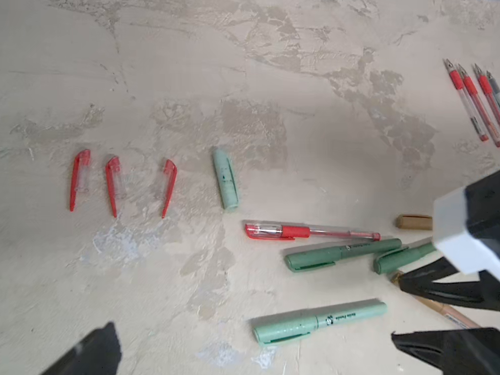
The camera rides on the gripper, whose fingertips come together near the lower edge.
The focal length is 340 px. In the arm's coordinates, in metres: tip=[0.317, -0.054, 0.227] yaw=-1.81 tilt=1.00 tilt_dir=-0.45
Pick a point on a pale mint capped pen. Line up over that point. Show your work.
Pale mint capped pen: at (320, 319)
Going straight down, the gripper lands at: (194, 355)
Offset right in the picture: about 0.108 m
Offset up in the picture: about 0.025 m
Picture right, in the arm's axes = (cos(yaw), sin(yaw)) = (cos(-1.81), sin(-1.81)) = (-0.237, -0.972)
Picture up, in the arm's axes = (-sin(yaw), cos(yaw)) = (0.972, -0.237)
Move = offset right * picture right + offset up * picture up = 0.108 * (-0.237, -0.972) + 0.025 * (0.972, -0.237) = (-0.001, -0.111) m
Target = tip + move = (0.317, -0.054) + (-0.001, -0.111) = (0.316, -0.165) m
Distance to move = sqrt((-0.001)^2 + (-0.111)^2) = 0.111 m
Already lined up (within 0.02 m)? 0.111 >= 0.02, so no
